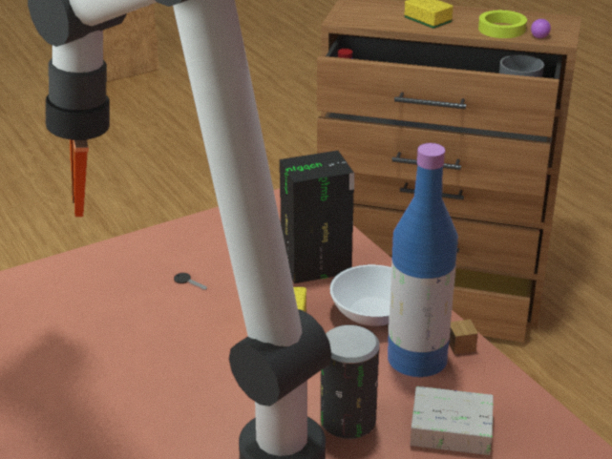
<question>Looking at this photo, what's the depth of the bottle at (423,274)? No need to be exact.</question>
<answer>Close to 4 feet.</answer>
<question>How far does the camera sit from the box at (317,215)? No need to be exact.</question>
<answer>The camera is 5 feet from the box at (317,215).</answer>
<question>Is pixel (351,189) or pixel (568,358) the nearer one?</question>
<answer>Pretty sure it's pixel (351,189).</answer>
<question>From the camera's point of view, which is nearer: the key at (187,279) or pixel (285,316)?</question>
<answer>It's pixel (285,316).</answer>
